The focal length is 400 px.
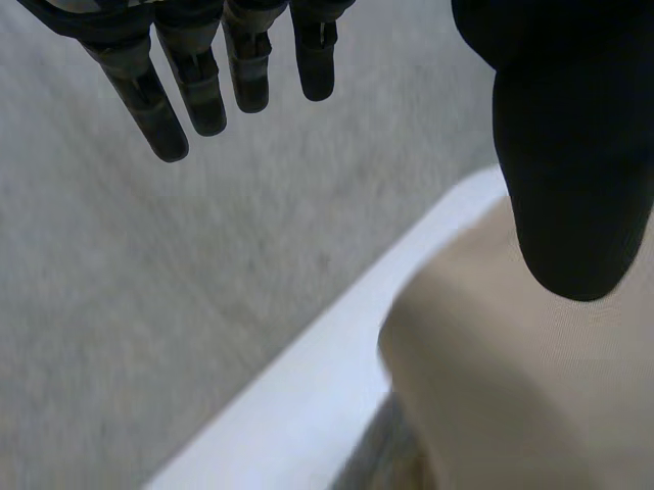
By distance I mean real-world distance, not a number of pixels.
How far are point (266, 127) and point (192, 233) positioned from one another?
235 millimetres

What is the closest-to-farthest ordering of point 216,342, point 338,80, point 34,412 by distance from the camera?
point 34,412 → point 216,342 → point 338,80

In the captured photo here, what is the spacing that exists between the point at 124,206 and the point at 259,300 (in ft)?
0.827

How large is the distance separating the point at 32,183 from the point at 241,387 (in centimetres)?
41.9

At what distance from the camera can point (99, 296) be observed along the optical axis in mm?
558

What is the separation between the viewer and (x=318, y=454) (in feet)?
1.268

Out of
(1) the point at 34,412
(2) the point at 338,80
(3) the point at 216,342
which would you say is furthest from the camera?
(2) the point at 338,80

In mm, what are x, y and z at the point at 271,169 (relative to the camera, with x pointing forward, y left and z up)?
(711, 101, 139)

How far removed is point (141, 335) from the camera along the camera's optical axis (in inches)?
22.80

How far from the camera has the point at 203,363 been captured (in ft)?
2.026

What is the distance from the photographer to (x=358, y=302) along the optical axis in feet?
2.205

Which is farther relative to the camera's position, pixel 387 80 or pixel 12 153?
pixel 387 80

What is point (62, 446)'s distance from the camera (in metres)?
0.518

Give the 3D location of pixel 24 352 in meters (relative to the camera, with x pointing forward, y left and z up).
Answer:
(0.509, 0.389, -0.134)

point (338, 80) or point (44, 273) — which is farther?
point (338, 80)

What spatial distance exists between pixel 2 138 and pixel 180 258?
10.79 inches

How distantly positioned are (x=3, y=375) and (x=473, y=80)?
1108mm

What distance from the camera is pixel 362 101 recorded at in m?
0.831

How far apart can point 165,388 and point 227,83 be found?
50.4 cm

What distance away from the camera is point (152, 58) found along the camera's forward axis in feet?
2.067

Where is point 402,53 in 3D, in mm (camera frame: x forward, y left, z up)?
(906, -168, 443)

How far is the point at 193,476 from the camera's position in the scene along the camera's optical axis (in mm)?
503
